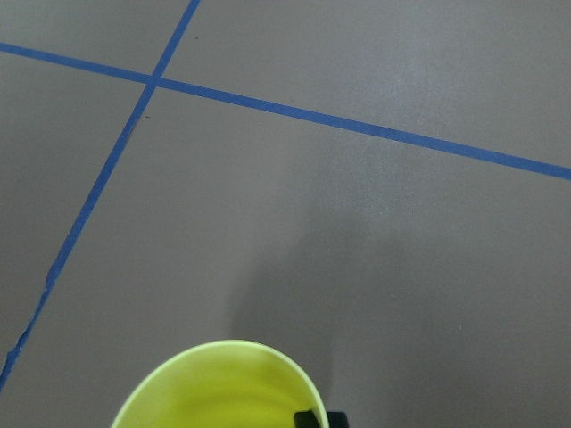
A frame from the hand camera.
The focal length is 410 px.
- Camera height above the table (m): 0.310
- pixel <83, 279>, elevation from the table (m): 0.000
